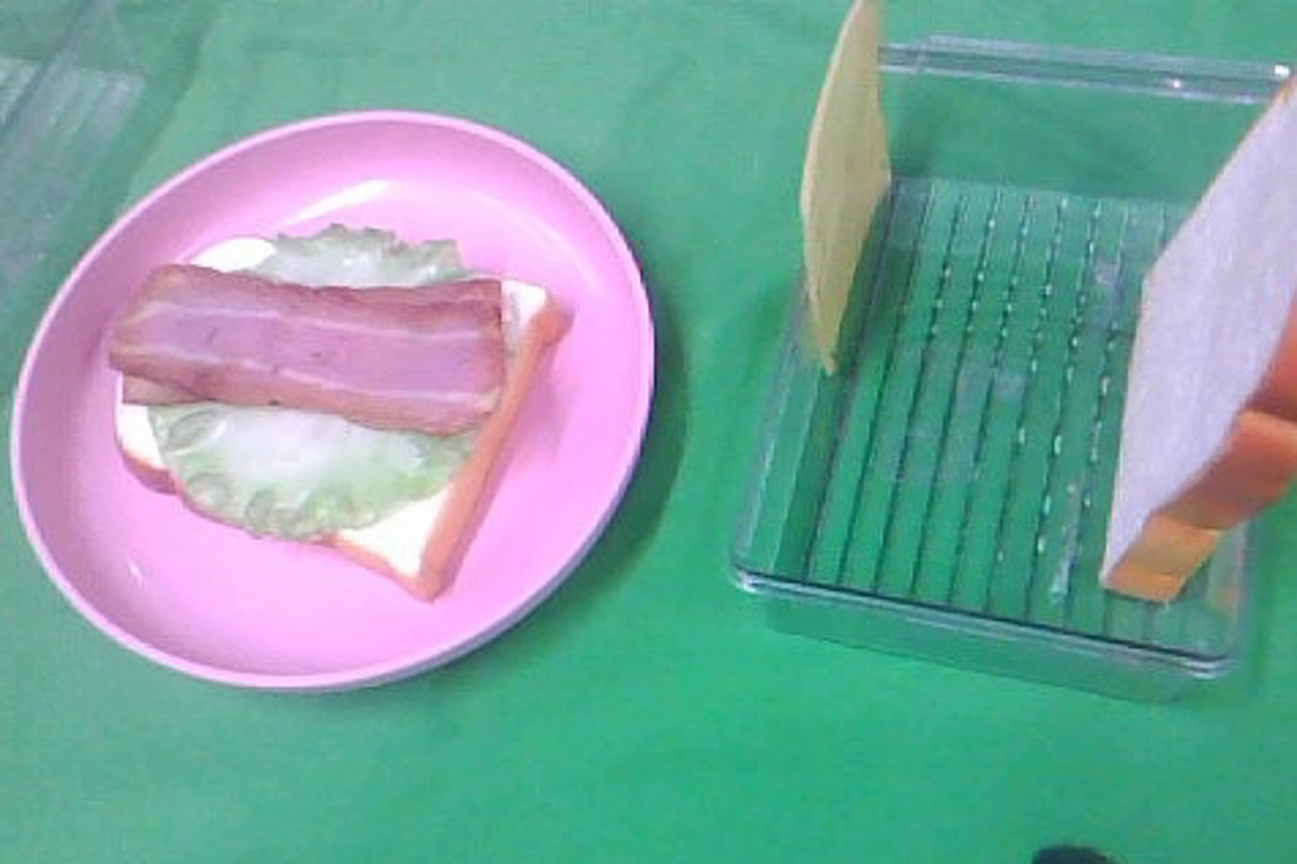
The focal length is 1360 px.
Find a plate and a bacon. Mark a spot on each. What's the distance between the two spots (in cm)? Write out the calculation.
Plate: pixel (216, 600), depth ≈ 42.8 cm
Bacon: pixel (385, 355), depth ≈ 42.7 cm
Offset across the image ≈ 9.3 cm
Depth offset = 42.8 - 42.7 = 0.1 cm
Distance = sqrt(offset across the image^2 + depth offset^2) = sqrt(9.3^2 + 0.1^2) = 9.3 cm
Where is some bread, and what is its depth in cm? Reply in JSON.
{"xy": [1268, 292], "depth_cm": 30.0}
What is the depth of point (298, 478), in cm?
42.1
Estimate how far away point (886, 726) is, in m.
0.389
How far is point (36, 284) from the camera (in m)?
0.501
